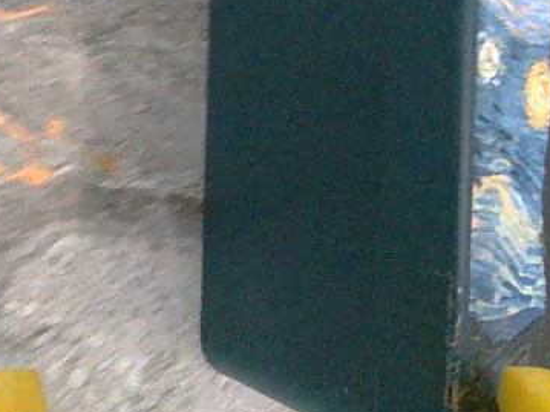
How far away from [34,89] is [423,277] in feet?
0.279

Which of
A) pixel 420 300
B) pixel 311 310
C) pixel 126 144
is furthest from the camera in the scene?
pixel 126 144

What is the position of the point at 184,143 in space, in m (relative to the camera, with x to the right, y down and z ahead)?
(-0.022, -0.015, 0.143)

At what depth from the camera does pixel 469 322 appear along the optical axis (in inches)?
3.47

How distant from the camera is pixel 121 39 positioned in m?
0.132

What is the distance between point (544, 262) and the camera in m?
0.100

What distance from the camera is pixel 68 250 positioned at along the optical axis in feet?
0.418

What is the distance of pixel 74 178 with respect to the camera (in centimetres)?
12.7

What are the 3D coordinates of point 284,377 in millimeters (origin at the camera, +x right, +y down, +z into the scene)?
(2, 33, 119)

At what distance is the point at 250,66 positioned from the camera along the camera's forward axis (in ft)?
0.418

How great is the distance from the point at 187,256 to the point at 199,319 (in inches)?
0.63

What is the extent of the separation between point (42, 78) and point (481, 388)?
0.327ft

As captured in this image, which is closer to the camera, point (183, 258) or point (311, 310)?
point (311, 310)

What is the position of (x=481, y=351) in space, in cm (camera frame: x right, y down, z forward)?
(3.0, 2.1, 9.0)

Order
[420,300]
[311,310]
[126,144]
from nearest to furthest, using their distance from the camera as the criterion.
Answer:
[420,300] → [311,310] → [126,144]

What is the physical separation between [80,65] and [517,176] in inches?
3.52

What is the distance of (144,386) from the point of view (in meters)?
0.141

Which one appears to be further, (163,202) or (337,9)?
(163,202)

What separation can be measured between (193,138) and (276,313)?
0.049 m

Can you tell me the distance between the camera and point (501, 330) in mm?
93

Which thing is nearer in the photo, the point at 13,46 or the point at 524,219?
the point at 524,219

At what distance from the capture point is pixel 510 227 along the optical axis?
94mm

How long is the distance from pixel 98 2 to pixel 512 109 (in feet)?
0.289
